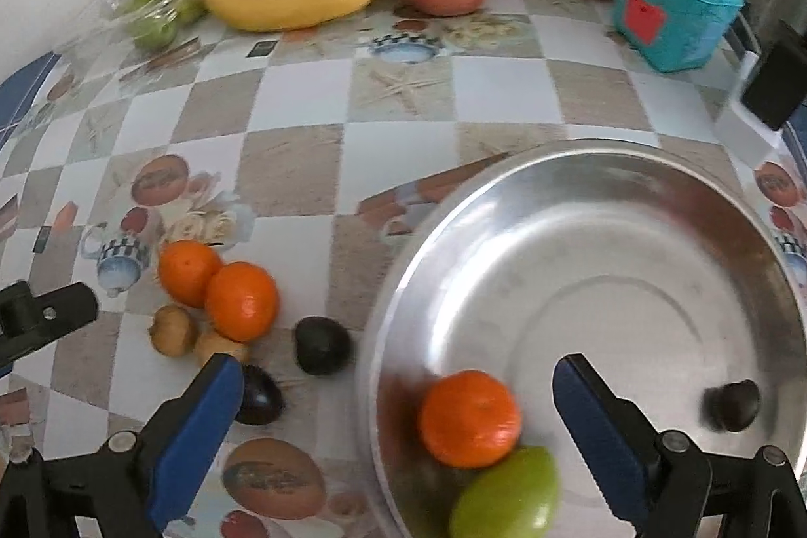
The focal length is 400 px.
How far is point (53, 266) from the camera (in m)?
0.221
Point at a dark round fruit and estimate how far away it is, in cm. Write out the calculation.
Location: (322, 341)
Edge pixels: (322, 316), (322, 375)
Apparent size = 375 − 316 = 59 px
Physical size ≈ 2.5 cm
Depth = focal length × physical size ÷ apparent size = 400 × 2.5 ÷ 59 = 16.9 cm
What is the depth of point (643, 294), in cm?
17.4
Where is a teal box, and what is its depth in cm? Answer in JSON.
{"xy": [675, 4], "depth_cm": 18.2}
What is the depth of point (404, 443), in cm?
14.4
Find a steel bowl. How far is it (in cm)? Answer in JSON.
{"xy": [613, 253], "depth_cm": 18.3}
